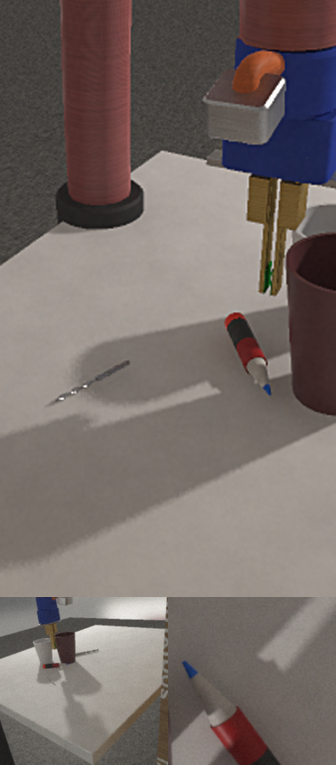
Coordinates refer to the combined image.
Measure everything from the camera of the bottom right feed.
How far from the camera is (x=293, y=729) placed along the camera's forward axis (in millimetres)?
234

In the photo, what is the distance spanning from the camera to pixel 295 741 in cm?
23.6

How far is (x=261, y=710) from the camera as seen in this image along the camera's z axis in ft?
0.76

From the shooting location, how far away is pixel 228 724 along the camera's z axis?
21.3 cm

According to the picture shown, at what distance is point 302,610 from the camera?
22.1 cm

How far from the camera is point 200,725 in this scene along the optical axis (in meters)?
0.23
